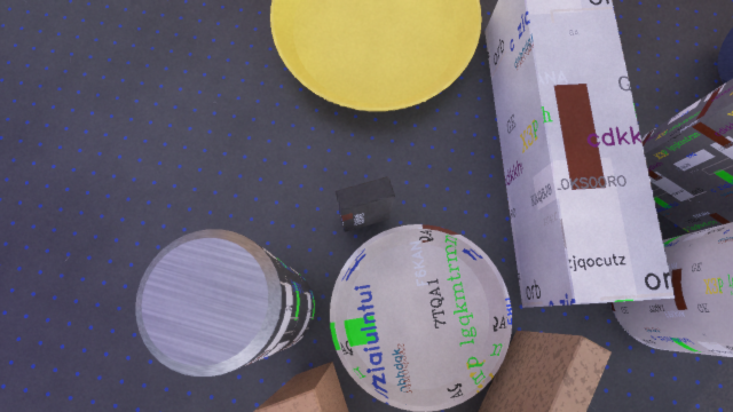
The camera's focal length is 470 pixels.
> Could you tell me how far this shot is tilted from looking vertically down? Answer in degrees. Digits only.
13
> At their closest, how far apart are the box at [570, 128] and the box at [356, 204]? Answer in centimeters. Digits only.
8
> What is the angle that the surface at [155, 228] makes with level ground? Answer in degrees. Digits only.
0
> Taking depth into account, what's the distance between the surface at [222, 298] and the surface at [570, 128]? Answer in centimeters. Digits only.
19
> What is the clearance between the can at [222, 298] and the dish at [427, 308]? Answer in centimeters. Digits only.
1
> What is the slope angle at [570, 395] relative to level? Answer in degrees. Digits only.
0
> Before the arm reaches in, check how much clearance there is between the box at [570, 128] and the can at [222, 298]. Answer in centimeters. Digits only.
13
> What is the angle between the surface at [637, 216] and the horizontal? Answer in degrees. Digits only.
0
